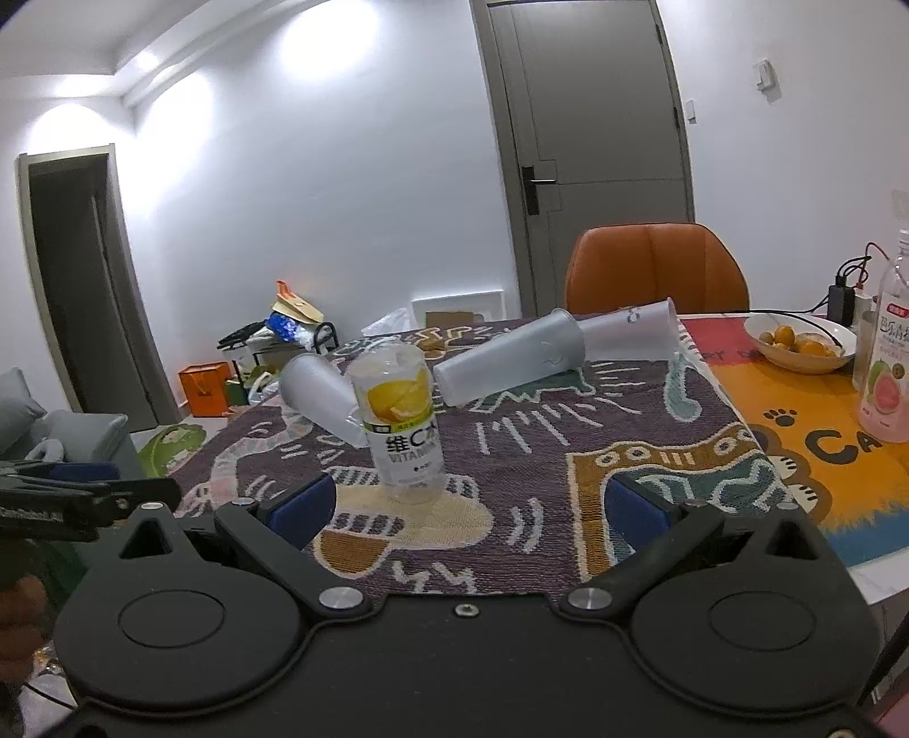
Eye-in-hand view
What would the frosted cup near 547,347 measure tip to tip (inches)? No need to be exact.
8 in
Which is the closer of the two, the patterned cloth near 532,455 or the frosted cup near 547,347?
the patterned cloth
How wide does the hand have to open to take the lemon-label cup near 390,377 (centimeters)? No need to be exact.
6 cm
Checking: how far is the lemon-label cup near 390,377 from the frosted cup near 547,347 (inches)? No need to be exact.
10 in
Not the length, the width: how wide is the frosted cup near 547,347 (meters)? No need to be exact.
0.07 m
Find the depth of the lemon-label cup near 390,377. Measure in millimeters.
312 mm
